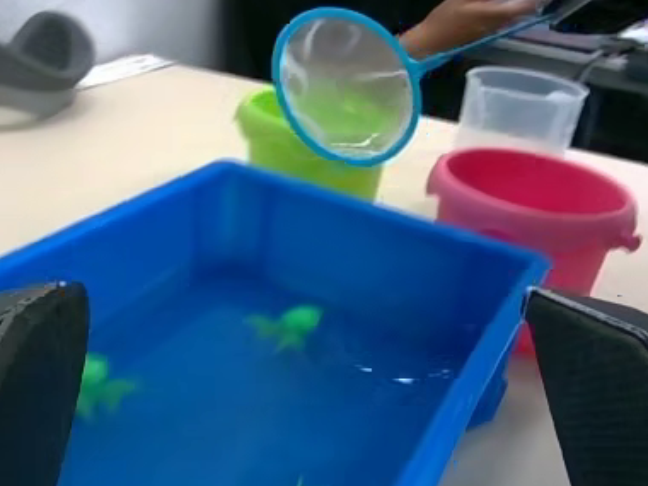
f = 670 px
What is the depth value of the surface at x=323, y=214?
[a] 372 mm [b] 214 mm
[a]
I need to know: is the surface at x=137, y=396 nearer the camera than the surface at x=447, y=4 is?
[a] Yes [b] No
[a]
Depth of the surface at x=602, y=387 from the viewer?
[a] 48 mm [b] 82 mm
[b]
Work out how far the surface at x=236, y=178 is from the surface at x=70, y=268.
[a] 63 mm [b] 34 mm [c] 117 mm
[c]
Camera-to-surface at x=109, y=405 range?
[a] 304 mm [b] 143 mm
[a]
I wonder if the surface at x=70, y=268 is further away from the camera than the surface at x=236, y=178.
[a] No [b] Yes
[a]
